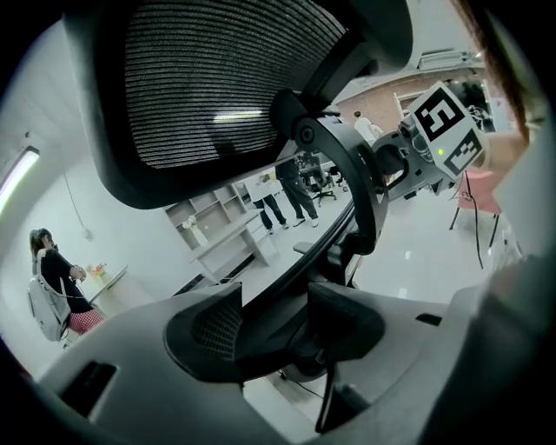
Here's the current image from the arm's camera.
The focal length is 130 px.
> Using depth, how far is the spot at x=393, y=264 from the spot at x=213, y=214? Report lengths in m.
about 2.10m
> From the camera's viewpoint, is the spot at x=180, y=260 closer in than the spot at x=344, y=189?
yep
> What's the 3D distance the spot at x=180, y=260 to the spot at x=344, y=189? Report lengths in m.
about 3.48m
> Compute the depth of the spot at x=393, y=264 in camera coordinates. Report lengths in m.
about 0.97m
> So how far away from us is the spot at x=315, y=222 in this picture? Report lengths in m.
about 2.15m
